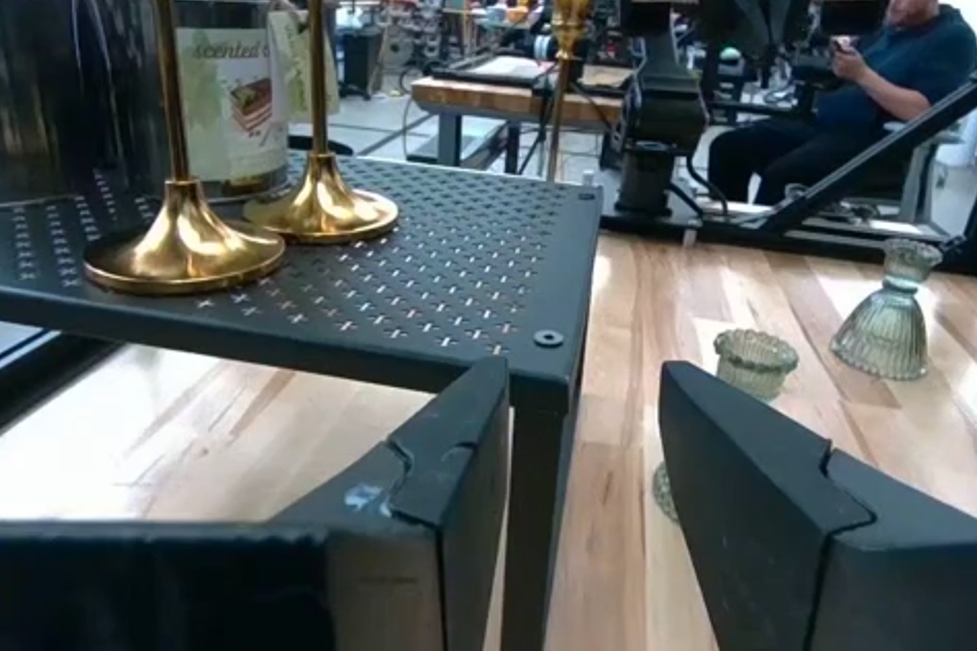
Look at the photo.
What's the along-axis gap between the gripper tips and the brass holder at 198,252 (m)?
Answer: 0.143m
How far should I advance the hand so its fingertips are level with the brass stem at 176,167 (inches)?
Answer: 6.2in
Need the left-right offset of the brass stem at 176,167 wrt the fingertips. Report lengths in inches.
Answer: 5.7in to the left
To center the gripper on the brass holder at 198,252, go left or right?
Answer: left
